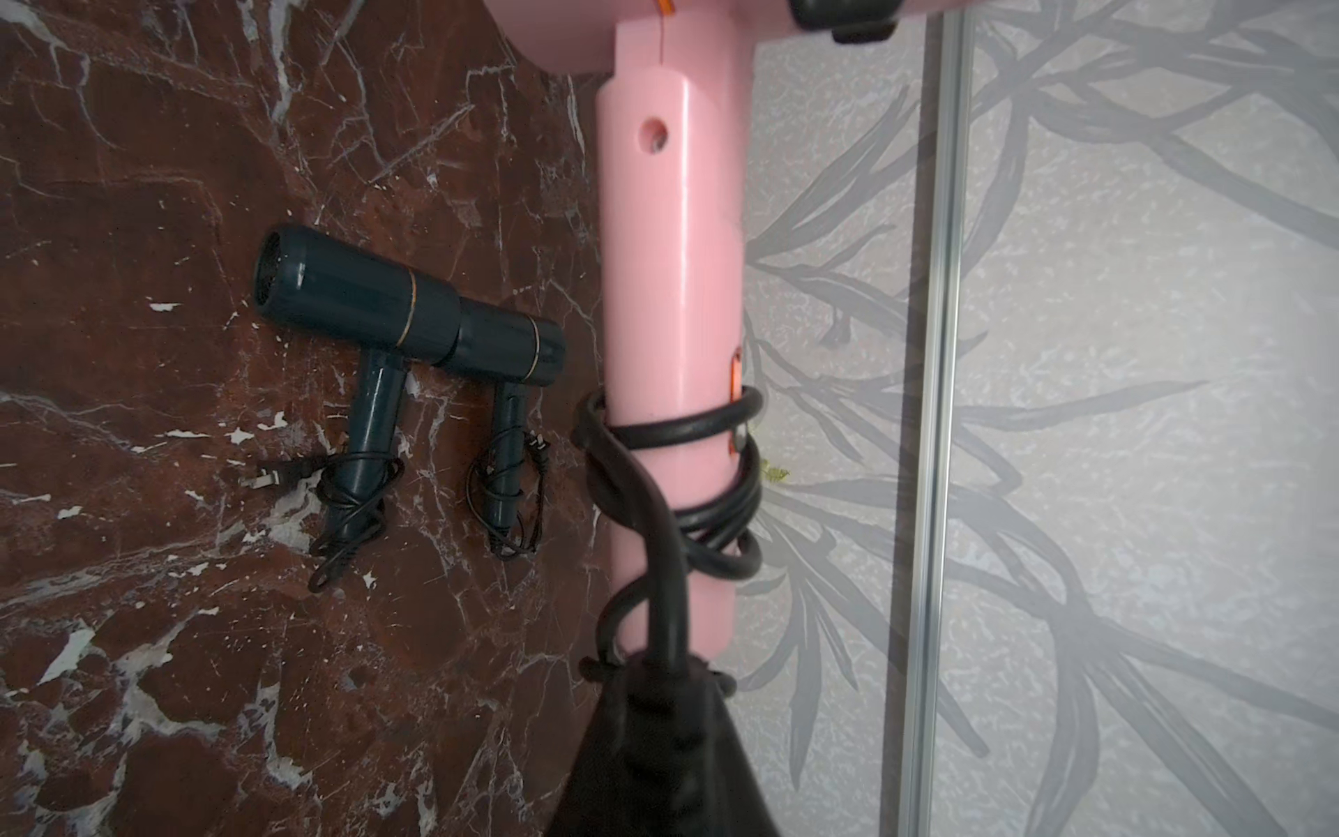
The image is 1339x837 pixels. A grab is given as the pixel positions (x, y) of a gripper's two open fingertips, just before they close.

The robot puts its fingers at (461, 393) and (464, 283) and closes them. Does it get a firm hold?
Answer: Yes

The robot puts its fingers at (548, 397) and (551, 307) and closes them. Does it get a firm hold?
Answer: No

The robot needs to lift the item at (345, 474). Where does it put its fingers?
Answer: [[315, 400], [402, 418]]

